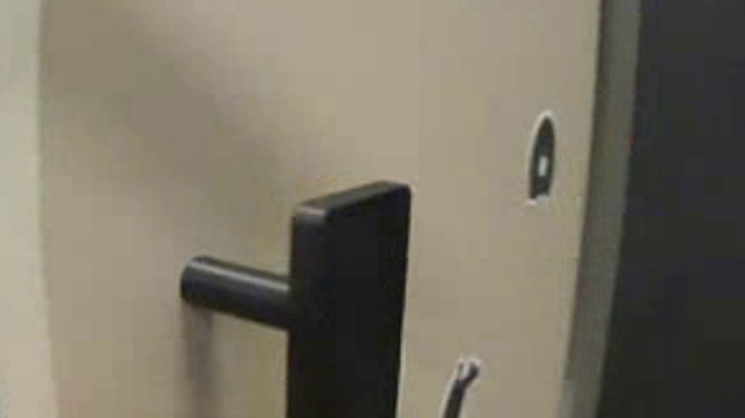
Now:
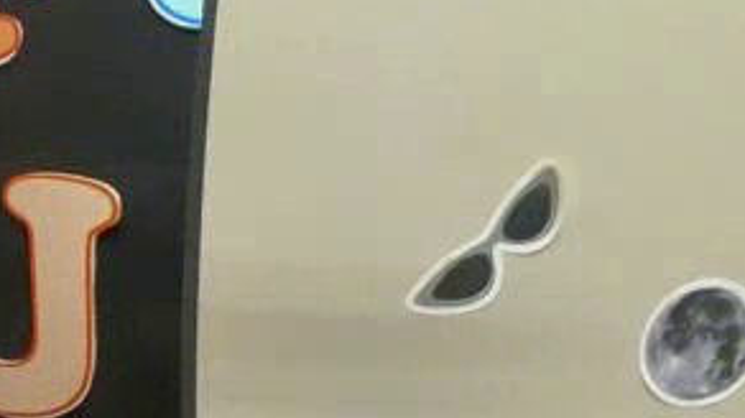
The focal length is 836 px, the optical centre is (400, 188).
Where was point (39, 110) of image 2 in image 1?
out of view
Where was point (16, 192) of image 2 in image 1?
out of view
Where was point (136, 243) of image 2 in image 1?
out of view
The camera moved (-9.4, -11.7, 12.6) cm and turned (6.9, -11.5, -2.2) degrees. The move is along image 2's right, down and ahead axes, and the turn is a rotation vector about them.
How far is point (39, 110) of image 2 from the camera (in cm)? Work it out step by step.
Match in image 1: out of view, so can't triangulate
Depth by eye ≈ 67.6 cm
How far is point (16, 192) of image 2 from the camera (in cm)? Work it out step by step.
Match in image 1: out of view, so can't triangulate
Depth by eye ≈ 66.9 cm
